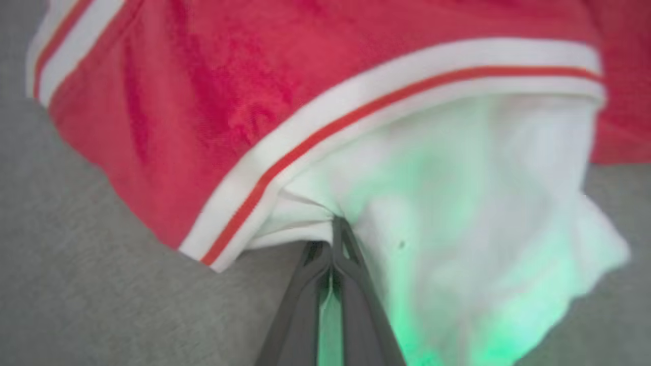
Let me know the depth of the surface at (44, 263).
0.084m.
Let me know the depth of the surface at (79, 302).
0.086m.
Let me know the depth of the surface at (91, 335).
0.085m.
